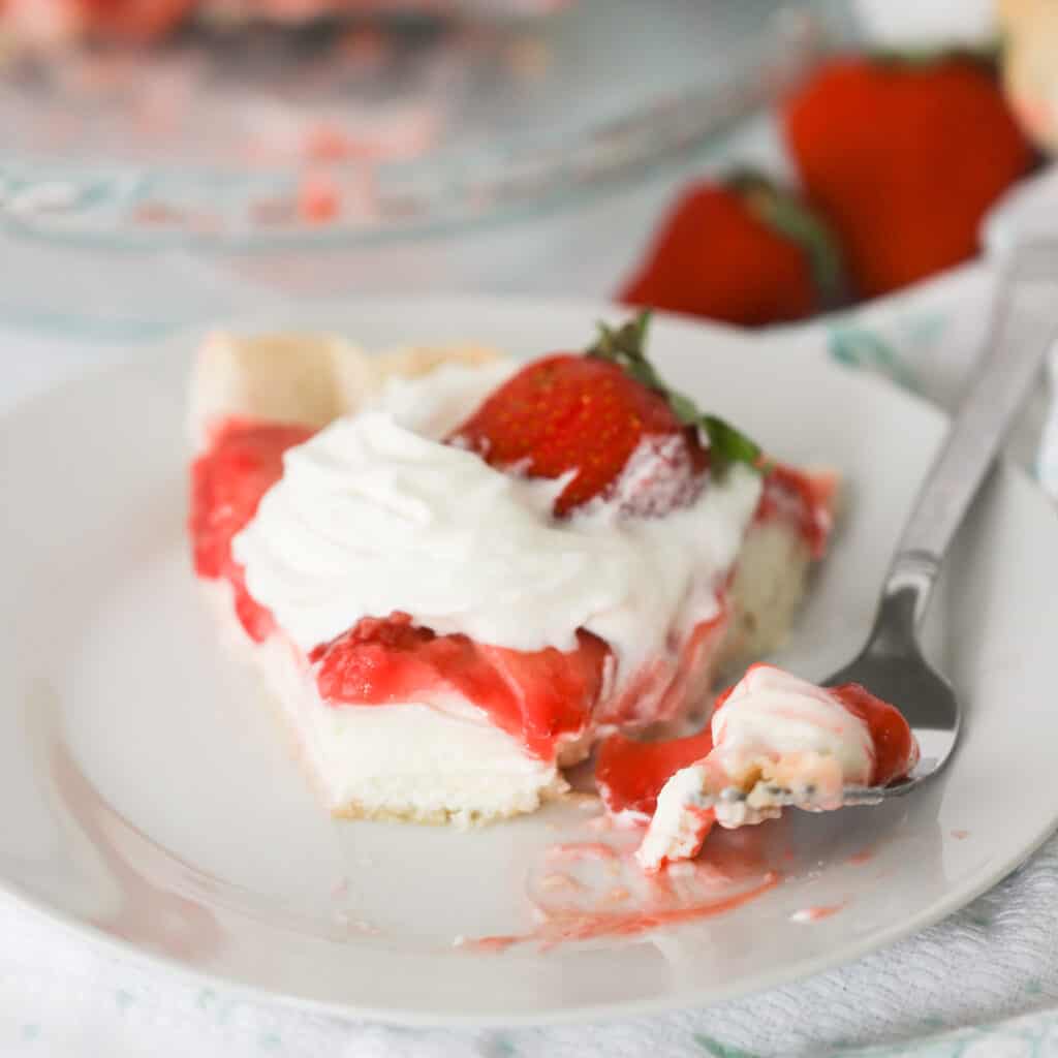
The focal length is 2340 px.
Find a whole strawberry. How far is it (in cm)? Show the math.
Position in the image: (603, 430)
Edges: (478, 408), (757, 455)
Size in pixels = √((757 - 478)² + (455 - 408)²) = 283 px
True size ≈ 4.5 cm
Distance = focal length × true size / size in pixels = 2340 × 4.5 / 283 = 37.2 cm
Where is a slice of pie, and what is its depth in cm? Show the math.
Position in the image: (480, 556)
Edges: (189, 529), (803, 582)
Size in pixels = √((803 - 189)² + (582 - 529)²) = 616 px
True size ≈ 9.5 cm
Distance = focal length × true size / size in pixels = 2340 × 9.5 / 616 = 36.1 cm
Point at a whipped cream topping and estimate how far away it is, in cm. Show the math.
Position in the image: (474, 542)
Edges: (258, 509), (723, 577)
Size in pixels = √((723 - 258)² + (577 - 509)²) = 470 px
True size ≈ 7.1 cm
Distance = focal length × true size / size in pixels = 2340 × 7.1 / 470 = 35.3 cm
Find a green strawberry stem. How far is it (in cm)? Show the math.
Position in the image: (678, 402)
Edges: (600, 323), (760, 470)
Size in pixels = √((760 - 600)² + (470 - 323)²) = 217 px
True size ≈ 3.5 cm
Distance = focal length × true size / size in pixels = 2340 × 3.5 / 217 = 37.7 cm
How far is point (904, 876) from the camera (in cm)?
31.8
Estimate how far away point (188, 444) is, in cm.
42.7
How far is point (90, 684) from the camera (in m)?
0.371
